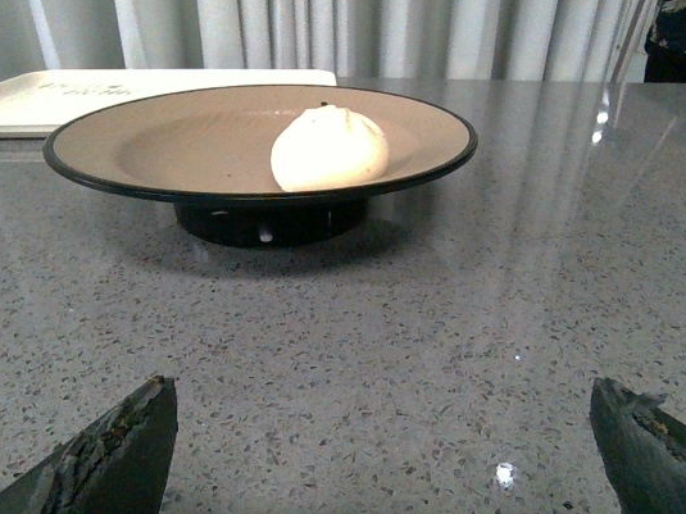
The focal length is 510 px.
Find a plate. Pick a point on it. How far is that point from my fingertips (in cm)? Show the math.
Where the fingertips would meet: at (371, 392), depth ≈ 10.0 cm
Plate: at (192, 149), depth ≈ 31.8 cm
Forward = object depth − fingertip depth = 31.8 − 10.0 = 21.8 cm
Right of the fingertips ≈ -9.4 cm
Down from the fingertips ≈ -10.3 cm
Straight-line distance = √(forward² + right² + down²) = √(21.8² + (-9.4)² + (-10.3)²) = 25.9 cm
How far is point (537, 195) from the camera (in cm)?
32.6
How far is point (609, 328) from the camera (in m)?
0.202
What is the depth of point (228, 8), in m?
0.661
